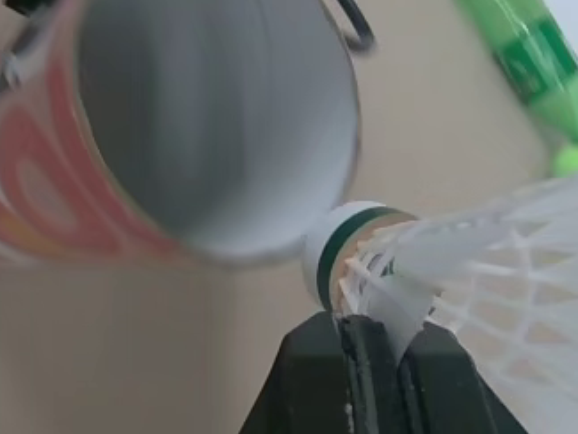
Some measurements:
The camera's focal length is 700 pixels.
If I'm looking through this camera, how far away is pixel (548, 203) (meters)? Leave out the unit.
0.11
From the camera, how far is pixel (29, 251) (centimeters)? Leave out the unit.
18
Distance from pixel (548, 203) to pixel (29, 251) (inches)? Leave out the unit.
5
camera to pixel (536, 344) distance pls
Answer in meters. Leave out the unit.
0.12
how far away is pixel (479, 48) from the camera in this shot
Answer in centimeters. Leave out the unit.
65
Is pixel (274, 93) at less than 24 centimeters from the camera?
yes
